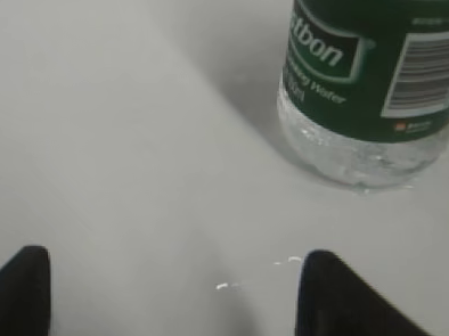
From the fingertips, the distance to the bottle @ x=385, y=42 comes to 78 mm.
